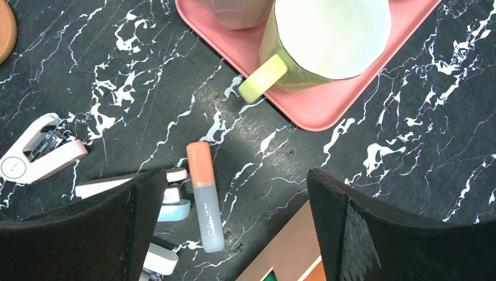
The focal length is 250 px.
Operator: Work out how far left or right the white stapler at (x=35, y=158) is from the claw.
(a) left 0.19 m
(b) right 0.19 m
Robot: (a) left 0.19 m
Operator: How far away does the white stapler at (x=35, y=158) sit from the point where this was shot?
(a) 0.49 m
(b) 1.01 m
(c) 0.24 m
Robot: (c) 0.24 m
